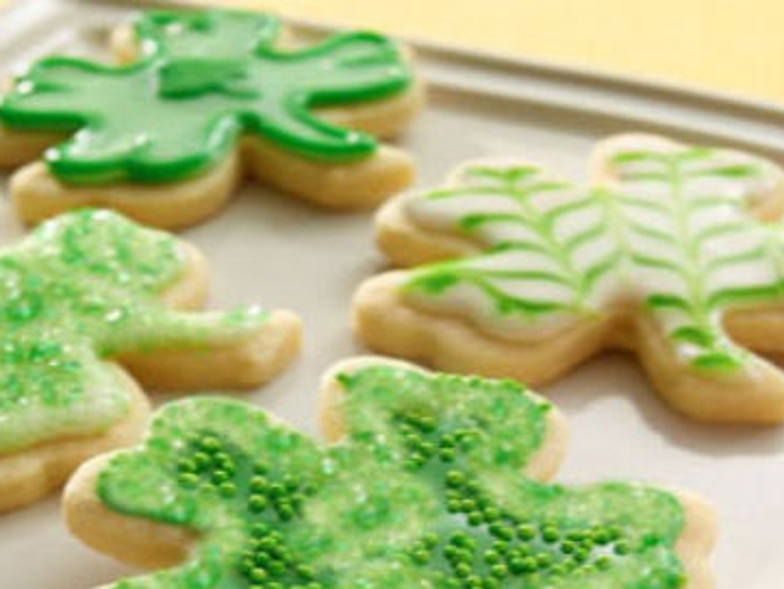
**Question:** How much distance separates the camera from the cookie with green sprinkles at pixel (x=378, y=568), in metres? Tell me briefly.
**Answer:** Depth: 0.314 m.

